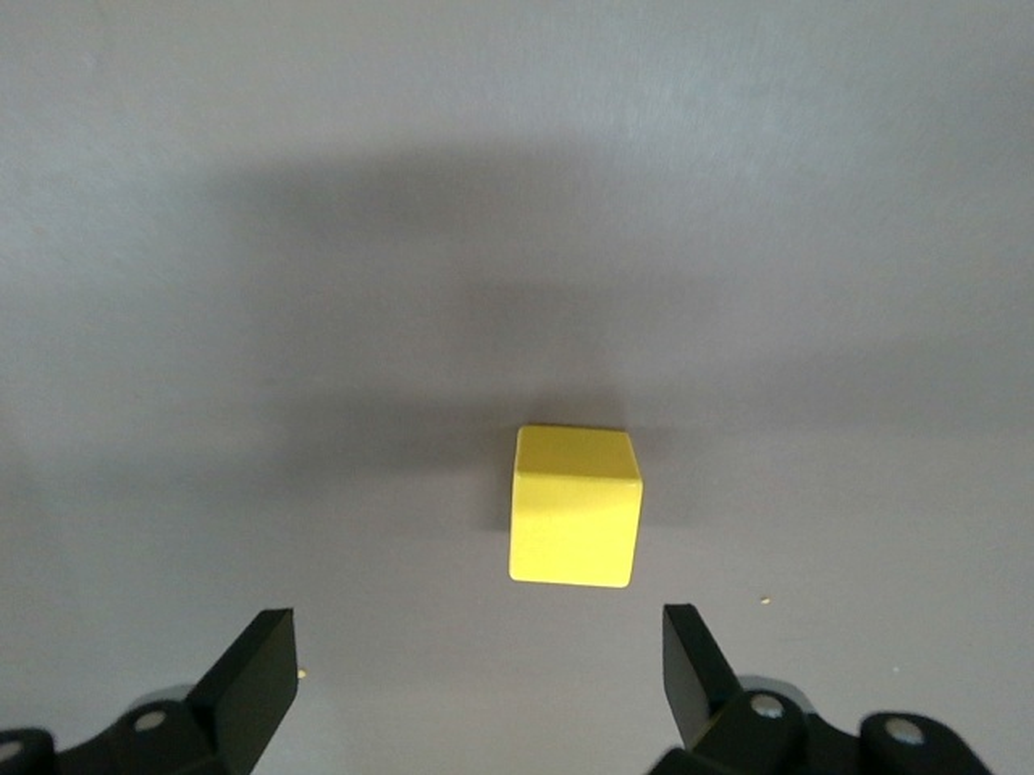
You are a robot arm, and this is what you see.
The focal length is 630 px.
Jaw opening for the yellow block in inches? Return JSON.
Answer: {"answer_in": 1.9}
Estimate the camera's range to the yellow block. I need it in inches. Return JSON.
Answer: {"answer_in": 9.5}
